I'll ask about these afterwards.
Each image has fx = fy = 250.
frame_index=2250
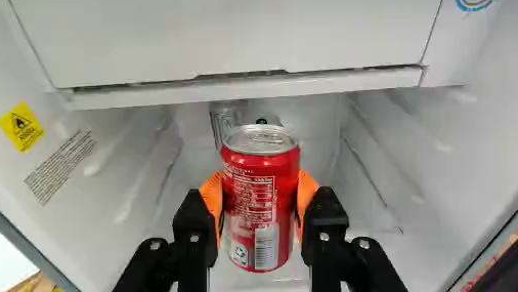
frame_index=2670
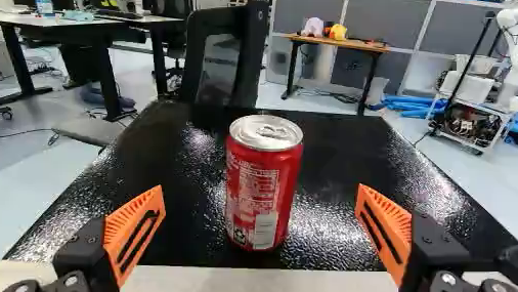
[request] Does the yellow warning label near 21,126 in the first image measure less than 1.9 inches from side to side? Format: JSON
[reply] {"estimate": true}
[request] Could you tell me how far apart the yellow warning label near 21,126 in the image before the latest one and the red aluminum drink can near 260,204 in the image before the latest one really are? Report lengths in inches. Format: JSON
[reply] {"estimate_in": 7.7}
